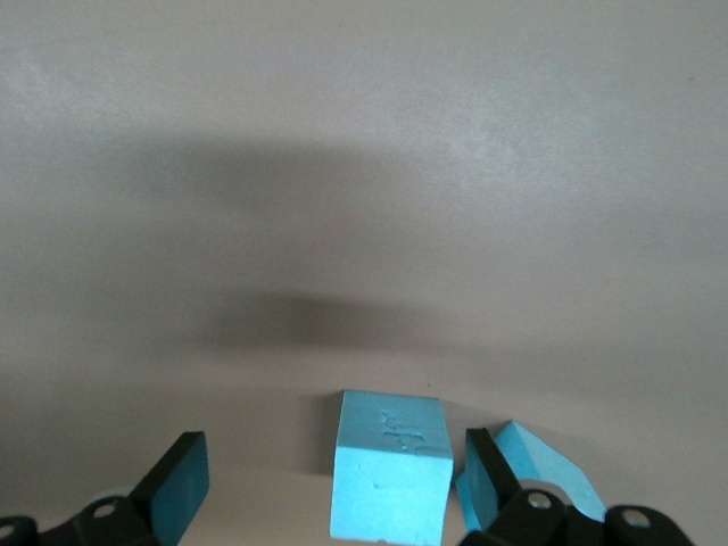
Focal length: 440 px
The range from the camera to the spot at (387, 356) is 27.1cm.
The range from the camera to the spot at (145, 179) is 24.8cm.
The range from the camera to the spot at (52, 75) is 23.5cm.
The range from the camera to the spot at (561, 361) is 26.8cm.
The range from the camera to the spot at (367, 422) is 25.0cm.
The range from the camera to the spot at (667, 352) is 26.4cm.
